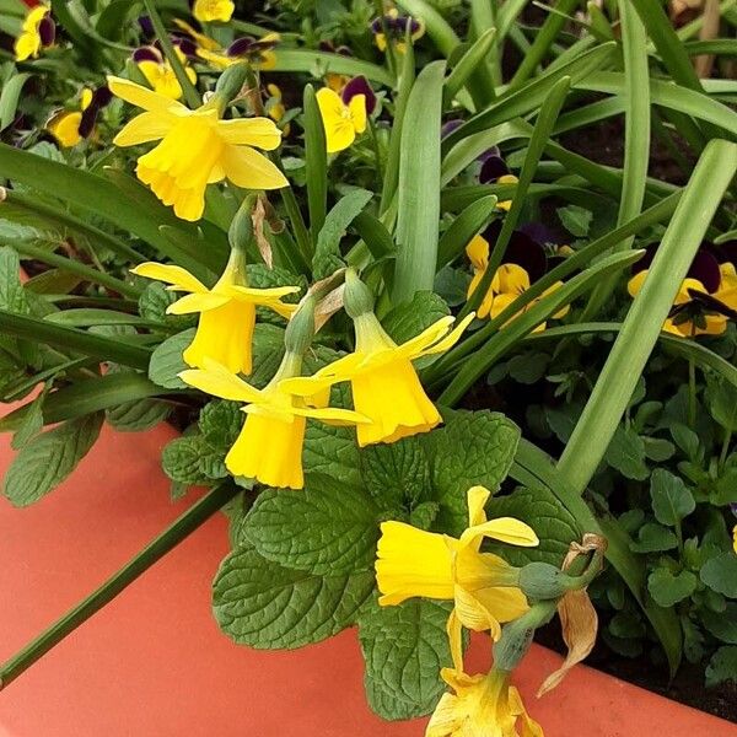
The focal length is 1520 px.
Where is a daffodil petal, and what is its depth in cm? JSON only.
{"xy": [141, 96], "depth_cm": 41.9}
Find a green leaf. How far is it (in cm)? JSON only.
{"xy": [283, 602], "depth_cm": 43.6}
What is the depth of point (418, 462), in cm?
45.2
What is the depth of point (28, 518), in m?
0.538
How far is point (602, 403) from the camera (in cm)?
48.7
